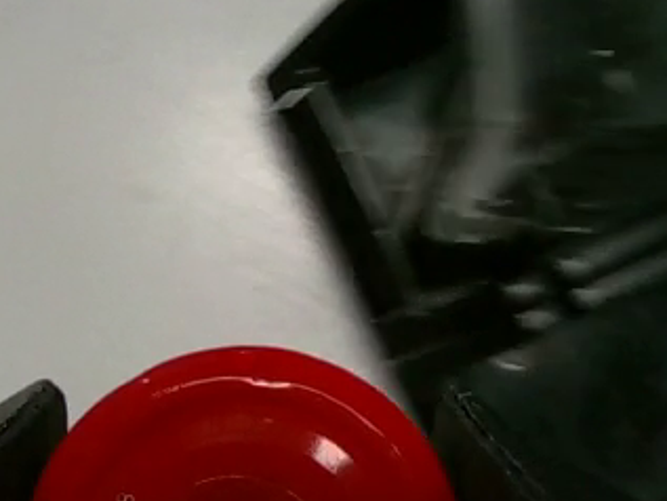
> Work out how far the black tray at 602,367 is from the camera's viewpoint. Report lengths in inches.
12.9
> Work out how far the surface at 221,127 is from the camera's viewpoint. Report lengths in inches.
13.7
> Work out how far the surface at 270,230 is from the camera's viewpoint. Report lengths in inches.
13.4
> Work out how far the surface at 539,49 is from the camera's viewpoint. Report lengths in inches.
11.8
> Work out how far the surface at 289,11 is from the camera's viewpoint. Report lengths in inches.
14.0
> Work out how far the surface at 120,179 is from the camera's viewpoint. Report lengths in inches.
13.5
